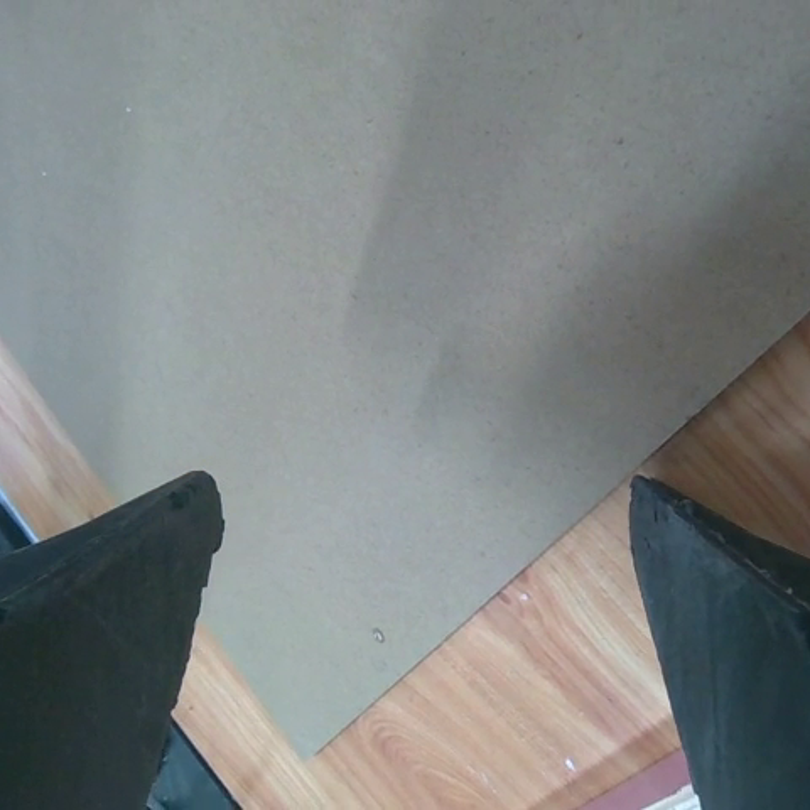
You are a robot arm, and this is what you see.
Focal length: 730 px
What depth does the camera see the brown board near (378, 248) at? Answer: about 174 mm
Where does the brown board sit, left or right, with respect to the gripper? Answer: left
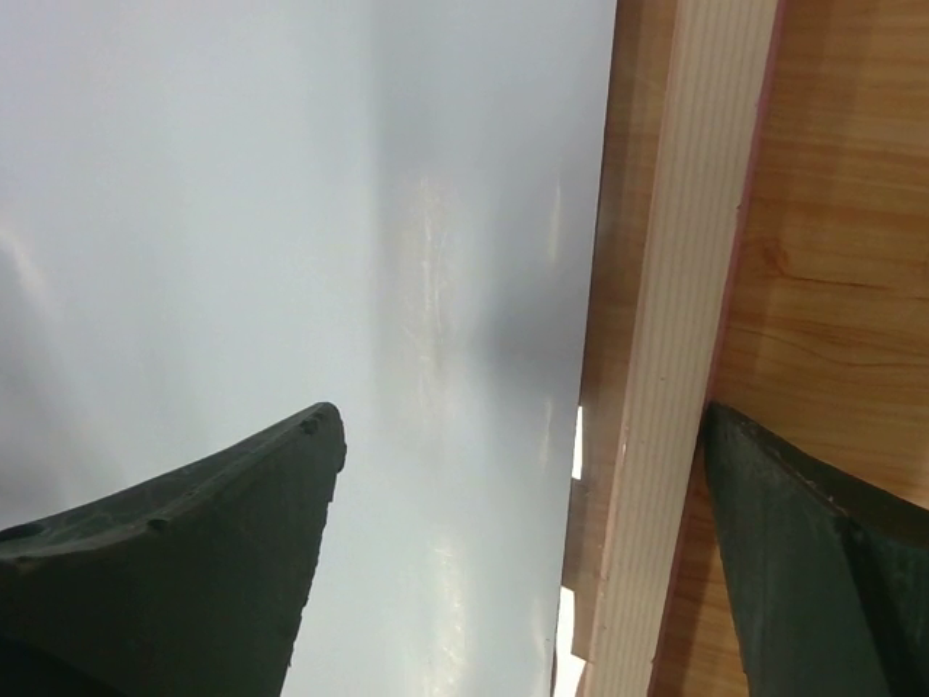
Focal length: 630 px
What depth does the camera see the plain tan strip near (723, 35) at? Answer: about 118 mm
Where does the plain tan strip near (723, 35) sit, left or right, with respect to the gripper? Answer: right
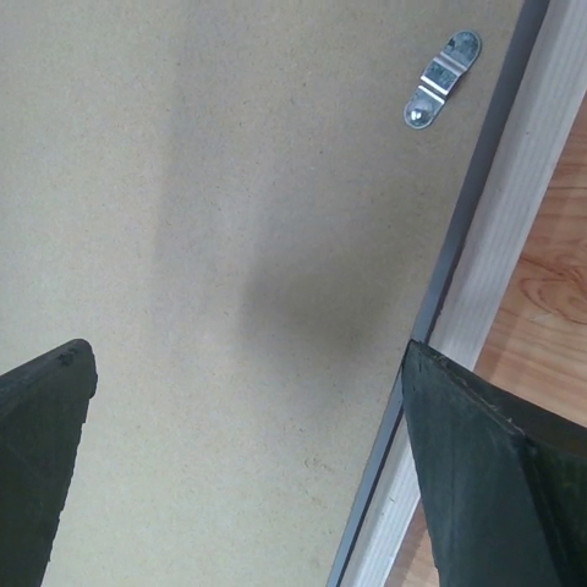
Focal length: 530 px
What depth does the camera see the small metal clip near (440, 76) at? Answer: about 147 mm
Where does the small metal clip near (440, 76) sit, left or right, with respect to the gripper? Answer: right
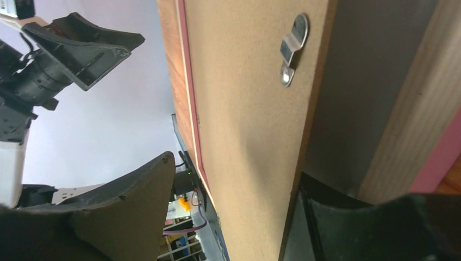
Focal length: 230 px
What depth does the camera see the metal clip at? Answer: about 85 mm
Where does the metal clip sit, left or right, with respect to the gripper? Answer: right
